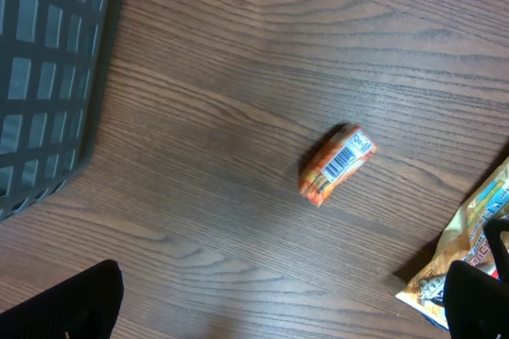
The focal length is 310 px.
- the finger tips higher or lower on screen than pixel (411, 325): higher
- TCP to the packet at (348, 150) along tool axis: 0.161 meters
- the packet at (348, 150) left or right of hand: right
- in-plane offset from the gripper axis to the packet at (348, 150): right: 0.058 meters, then down: 0.024 meters
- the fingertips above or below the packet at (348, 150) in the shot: below
